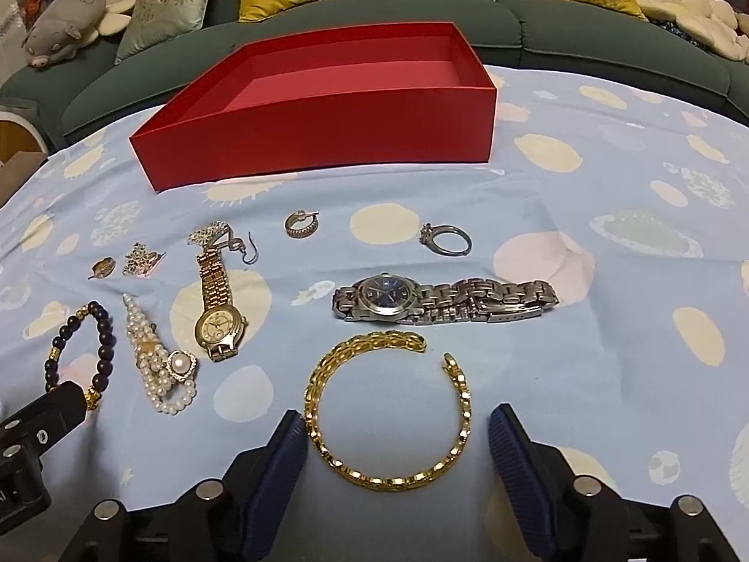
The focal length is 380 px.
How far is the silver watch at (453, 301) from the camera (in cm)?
15.9
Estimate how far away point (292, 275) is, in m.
0.17
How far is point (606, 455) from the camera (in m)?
0.11
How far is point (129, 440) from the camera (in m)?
0.12
